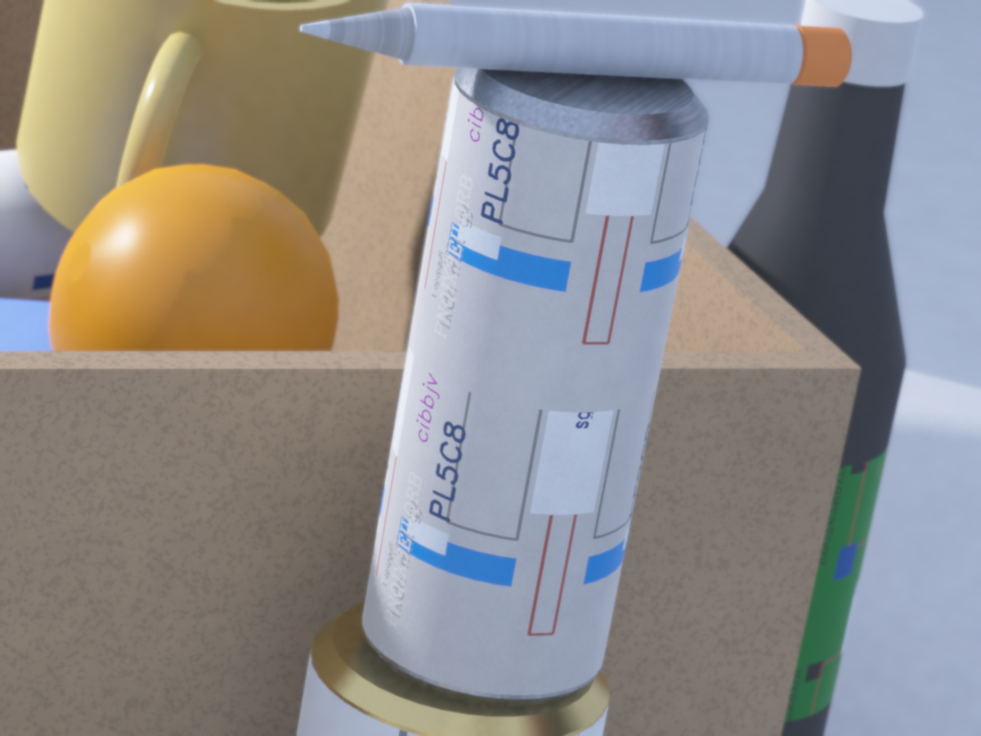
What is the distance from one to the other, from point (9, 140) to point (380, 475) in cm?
39.7

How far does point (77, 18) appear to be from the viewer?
3.258 feet

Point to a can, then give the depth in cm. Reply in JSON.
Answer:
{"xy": [530, 379], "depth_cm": 76.2}

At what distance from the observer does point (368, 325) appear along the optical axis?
1138 millimetres

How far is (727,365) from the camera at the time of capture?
2.848 ft

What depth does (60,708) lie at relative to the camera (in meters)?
0.836

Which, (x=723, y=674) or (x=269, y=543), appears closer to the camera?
(x=269, y=543)

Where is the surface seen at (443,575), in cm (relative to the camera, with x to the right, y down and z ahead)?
(-1.0, 4.3, 78.2)

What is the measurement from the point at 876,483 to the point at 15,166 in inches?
10.16

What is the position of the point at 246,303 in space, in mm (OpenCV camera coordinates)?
(-58, -15, 894)

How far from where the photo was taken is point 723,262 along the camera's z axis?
0.933 metres

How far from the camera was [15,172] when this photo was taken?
3.433 feet

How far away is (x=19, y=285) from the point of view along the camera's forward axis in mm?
1049

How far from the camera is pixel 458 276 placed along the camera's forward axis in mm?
763

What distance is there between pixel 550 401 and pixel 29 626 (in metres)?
0.138

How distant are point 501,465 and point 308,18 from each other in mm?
241

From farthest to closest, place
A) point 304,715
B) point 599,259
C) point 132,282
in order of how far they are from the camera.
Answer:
point 132,282 → point 304,715 → point 599,259
